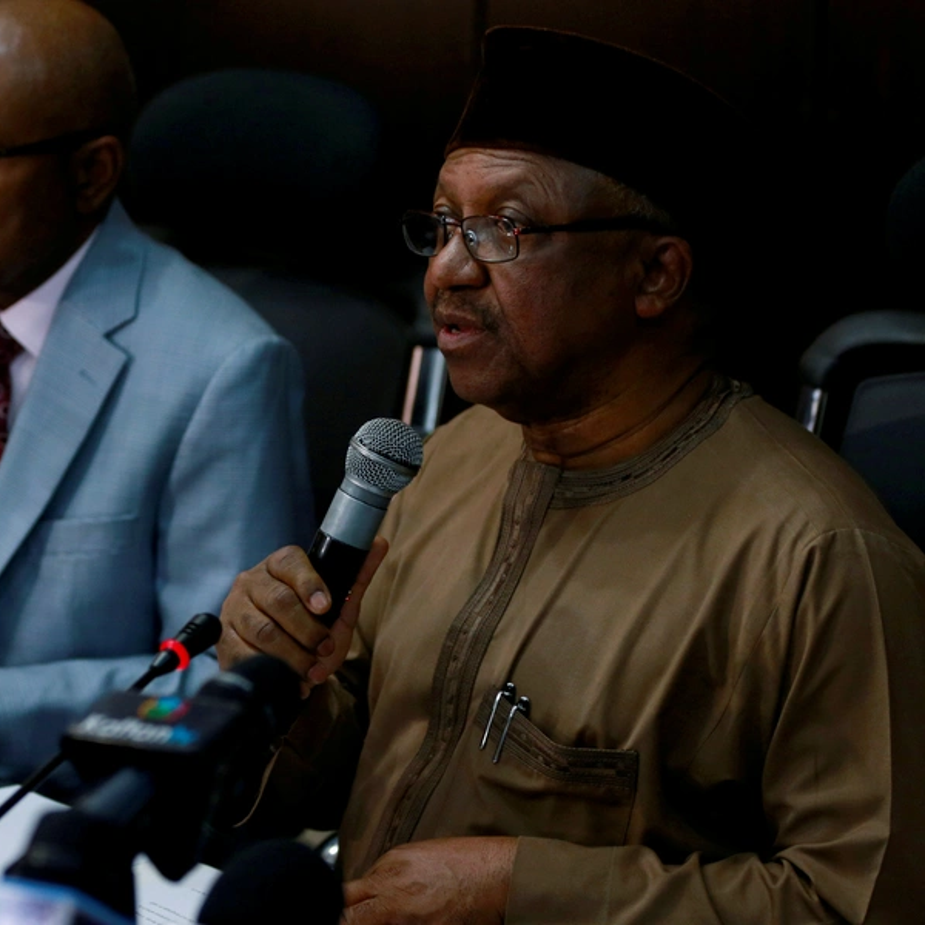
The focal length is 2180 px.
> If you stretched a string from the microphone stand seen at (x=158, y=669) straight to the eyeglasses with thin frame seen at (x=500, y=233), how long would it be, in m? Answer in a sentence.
The eyeglasses with thin frame seen at (x=500, y=233) lies at a distance from the microphone stand seen at (x=158, y=669) of about 0.45 meters.
